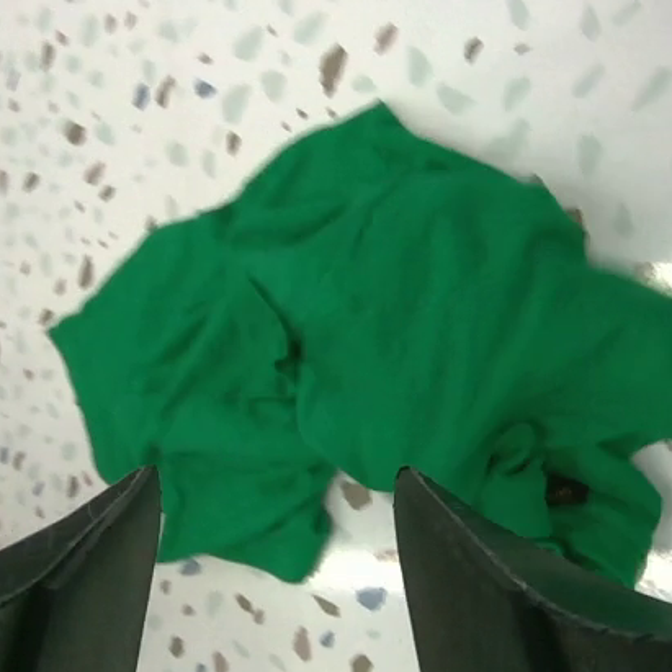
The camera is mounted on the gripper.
Query: how much distance between gripper fingers and the green cloth at (393, 306)
(in cm)
Result: 13 cm.
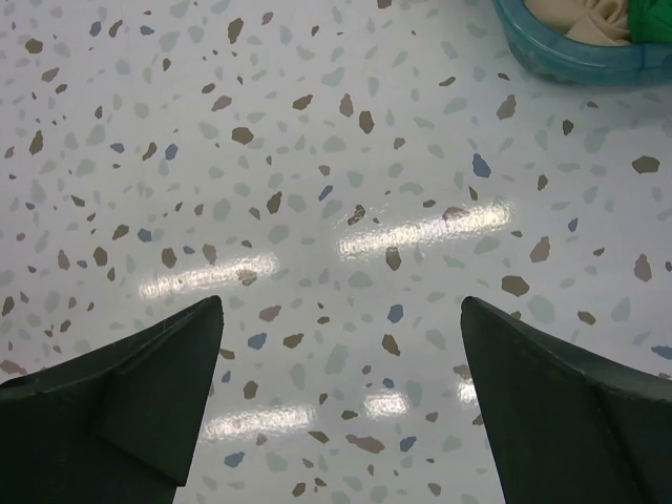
Query: how much distance between gripper fingers and the green fabric at (649, 16)
(in cm)
Result: 28 cm.
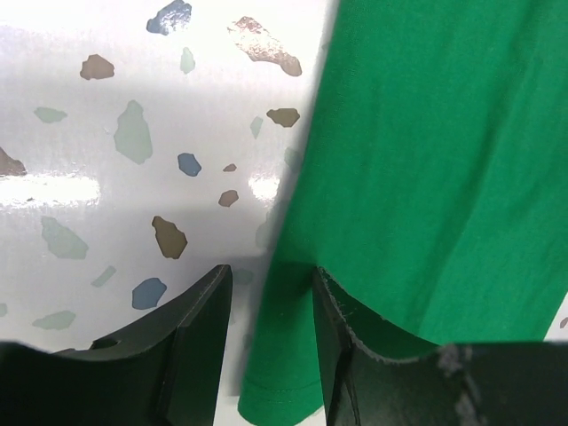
Query: how much distance between gripper fingers and the green fabric at (430, 197)
(in cm)
Result: 9 cm.
